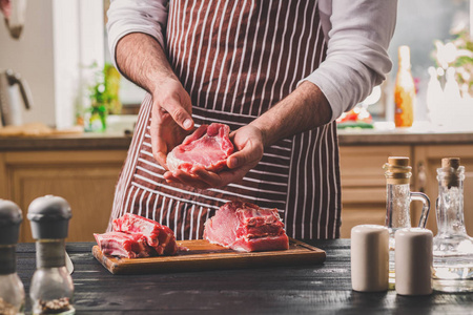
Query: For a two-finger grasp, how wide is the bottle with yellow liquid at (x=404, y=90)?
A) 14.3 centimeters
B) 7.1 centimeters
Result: B
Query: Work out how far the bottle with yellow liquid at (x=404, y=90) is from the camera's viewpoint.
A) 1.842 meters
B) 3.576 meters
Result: B
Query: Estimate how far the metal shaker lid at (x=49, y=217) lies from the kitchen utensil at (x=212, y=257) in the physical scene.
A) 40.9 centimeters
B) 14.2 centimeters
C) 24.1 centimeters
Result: A
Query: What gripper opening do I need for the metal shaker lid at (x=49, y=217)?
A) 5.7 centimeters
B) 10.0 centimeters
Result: A
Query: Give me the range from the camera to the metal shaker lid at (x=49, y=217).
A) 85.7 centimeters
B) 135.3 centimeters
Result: B
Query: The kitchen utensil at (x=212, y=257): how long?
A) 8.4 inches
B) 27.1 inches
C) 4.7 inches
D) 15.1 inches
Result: D
